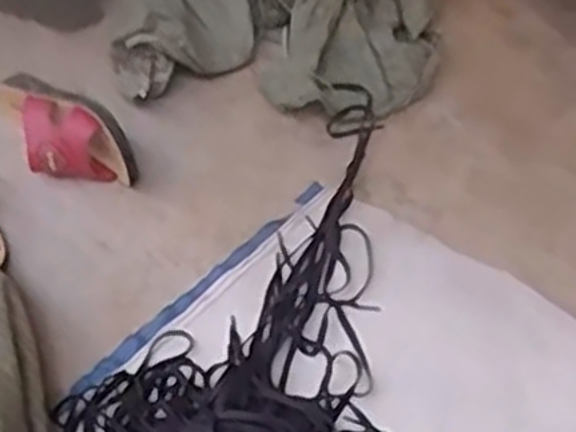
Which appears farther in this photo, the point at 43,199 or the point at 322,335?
the point at 43,199

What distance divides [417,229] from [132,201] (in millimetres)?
322

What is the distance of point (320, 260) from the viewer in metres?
0.989

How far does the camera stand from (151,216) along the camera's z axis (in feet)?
3.440

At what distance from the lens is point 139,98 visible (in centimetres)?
112.6

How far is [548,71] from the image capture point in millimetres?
1137

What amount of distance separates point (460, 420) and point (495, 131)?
15.36 inches

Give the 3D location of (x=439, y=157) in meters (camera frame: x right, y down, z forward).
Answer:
(0.175, -0.068, 1.088)

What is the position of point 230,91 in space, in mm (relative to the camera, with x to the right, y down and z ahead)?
(-72, -155, 1159)

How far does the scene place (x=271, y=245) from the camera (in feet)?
3.321

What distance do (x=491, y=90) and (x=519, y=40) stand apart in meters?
0.074

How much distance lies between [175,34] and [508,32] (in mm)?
409

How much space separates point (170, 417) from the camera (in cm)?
85.3

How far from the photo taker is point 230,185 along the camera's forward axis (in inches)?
42.81

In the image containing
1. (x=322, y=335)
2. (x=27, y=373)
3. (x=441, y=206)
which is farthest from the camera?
(x=441, y=206)

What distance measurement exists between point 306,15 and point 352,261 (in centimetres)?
37.1

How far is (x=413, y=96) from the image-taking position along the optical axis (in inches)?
44.94

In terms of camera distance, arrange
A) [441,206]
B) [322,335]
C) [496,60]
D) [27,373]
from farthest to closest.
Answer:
[496,60] → [441,206] → [322,335] → [27,373]

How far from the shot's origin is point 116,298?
97.2 cm

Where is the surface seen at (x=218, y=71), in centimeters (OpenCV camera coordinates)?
(-8.8, -18.1, 116.8)

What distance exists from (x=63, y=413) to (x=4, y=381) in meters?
0.106

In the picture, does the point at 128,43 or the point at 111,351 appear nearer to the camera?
the point at 111,351

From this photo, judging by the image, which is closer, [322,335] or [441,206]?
[322,335]
